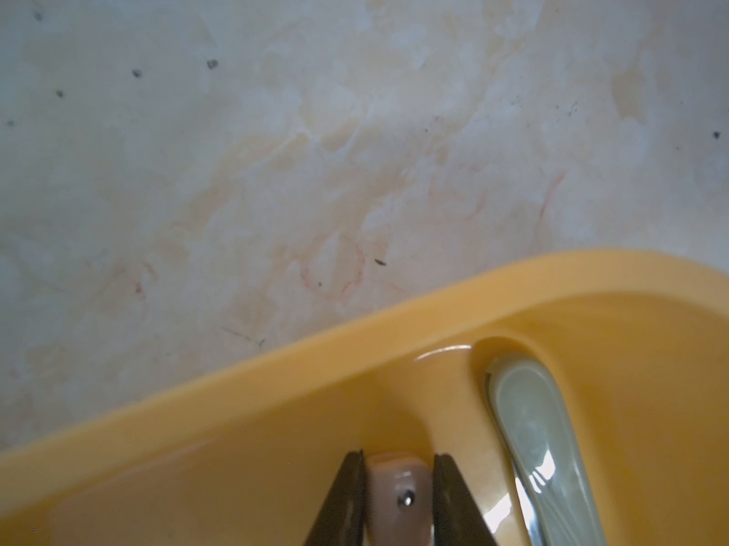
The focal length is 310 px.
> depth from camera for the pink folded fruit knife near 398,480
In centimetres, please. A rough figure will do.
8 centimetres
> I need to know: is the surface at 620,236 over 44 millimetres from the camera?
yes
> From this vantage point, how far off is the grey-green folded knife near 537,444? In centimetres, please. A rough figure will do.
8 centimetres
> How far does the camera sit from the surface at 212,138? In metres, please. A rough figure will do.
0.09 metres
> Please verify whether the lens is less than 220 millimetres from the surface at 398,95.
yes
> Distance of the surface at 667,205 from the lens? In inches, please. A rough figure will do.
4 inches
